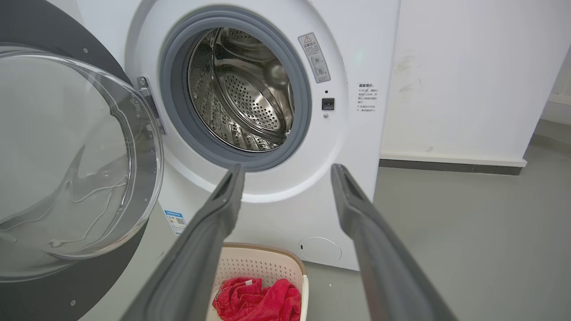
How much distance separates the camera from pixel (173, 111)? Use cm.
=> 51.7 centimeters
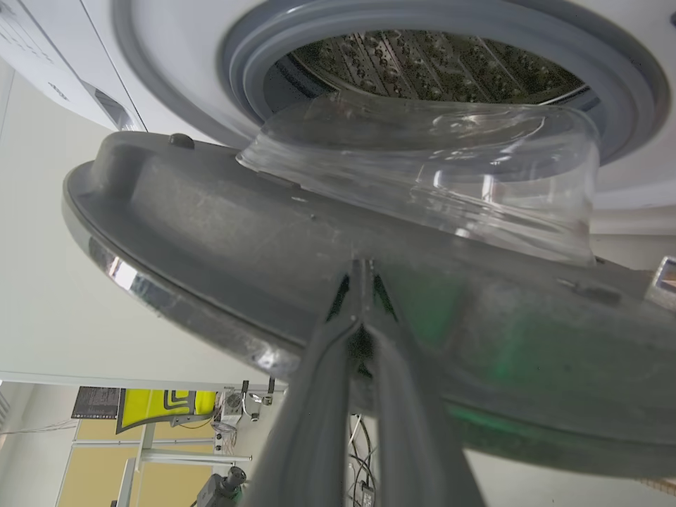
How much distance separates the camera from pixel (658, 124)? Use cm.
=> 21.9 centimeters
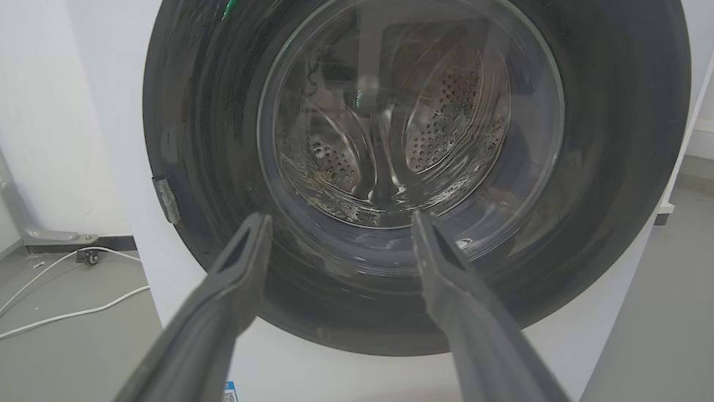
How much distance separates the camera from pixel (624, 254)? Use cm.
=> 44.4 centimeters
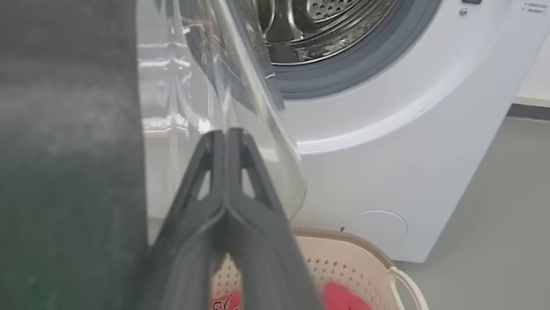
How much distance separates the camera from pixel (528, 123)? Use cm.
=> 130.5 centimeters
